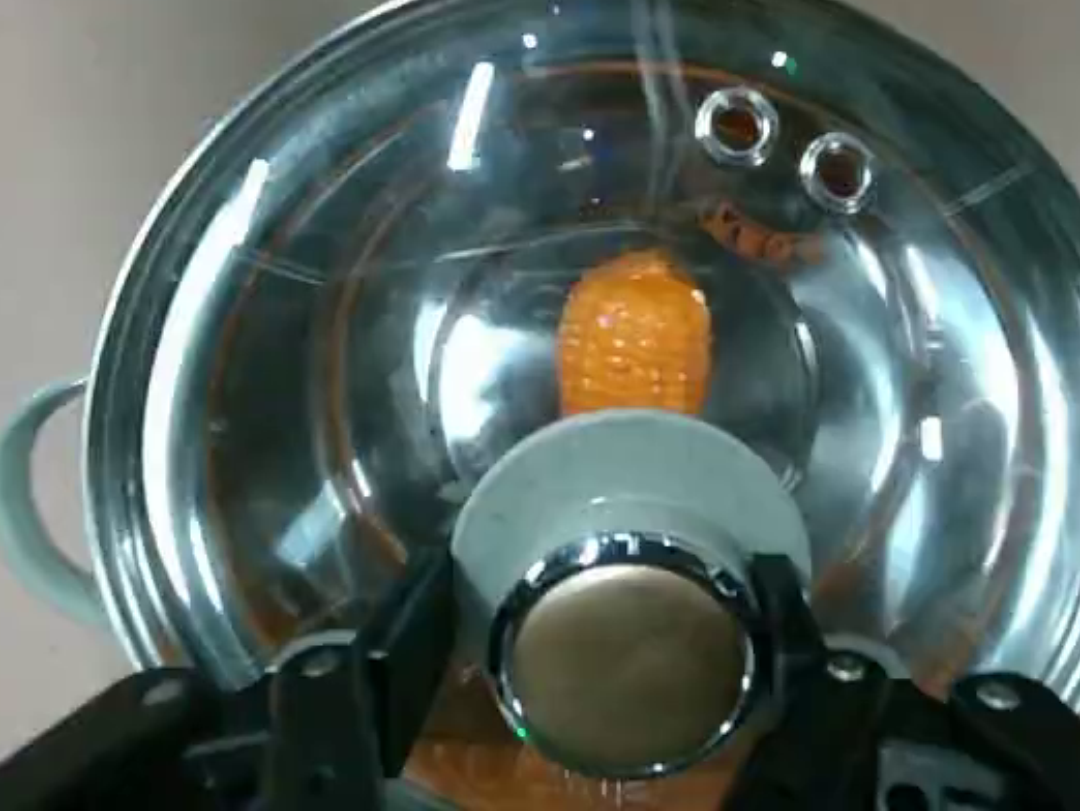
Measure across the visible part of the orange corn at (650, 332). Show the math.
True size ≈ 4.1 cm
Endpoints: (557, 332), (712, 332)
Apparent size = 712 − 557 = 155 px
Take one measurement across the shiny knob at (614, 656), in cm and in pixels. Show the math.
True size ≈ 4.2 cm
Endpoints: (493, 656), (754, 656)
Apparent size = 754 − 493 = 261 px
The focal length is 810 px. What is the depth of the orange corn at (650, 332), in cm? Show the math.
Distance = focal length × true size / apparent size = 810 × 4.1 / 155 = 21.4 cm
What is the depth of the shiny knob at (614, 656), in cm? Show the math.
Distance = focal length × true size / apparent size = 810 × 4.2 / 261 = 13.0 cm
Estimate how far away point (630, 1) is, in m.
0.179
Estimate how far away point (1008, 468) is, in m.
0.199
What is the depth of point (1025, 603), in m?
0.195
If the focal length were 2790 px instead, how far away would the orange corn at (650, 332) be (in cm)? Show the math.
Distance = focal length × true size / apparent size = 2790 × 4.1 / 155 = 73.8 cm
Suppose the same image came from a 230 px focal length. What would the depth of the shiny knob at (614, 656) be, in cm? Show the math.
Distance = focal length × true size / apparent size = 230 × 4.2 / 261 = 3.7 cm
